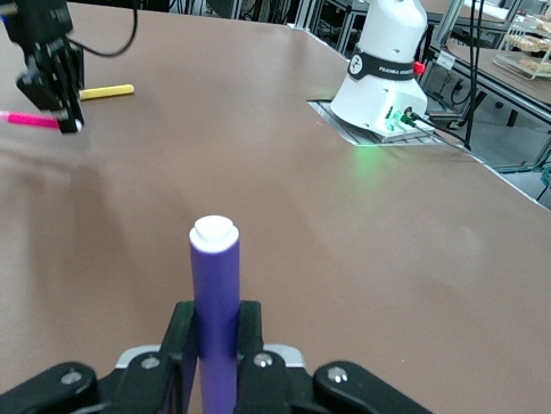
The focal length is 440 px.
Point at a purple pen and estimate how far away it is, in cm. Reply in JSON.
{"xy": [213, 236], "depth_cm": 13.1}
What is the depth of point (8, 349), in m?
0.375
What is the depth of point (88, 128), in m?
0.715
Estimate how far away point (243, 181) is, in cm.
66.9
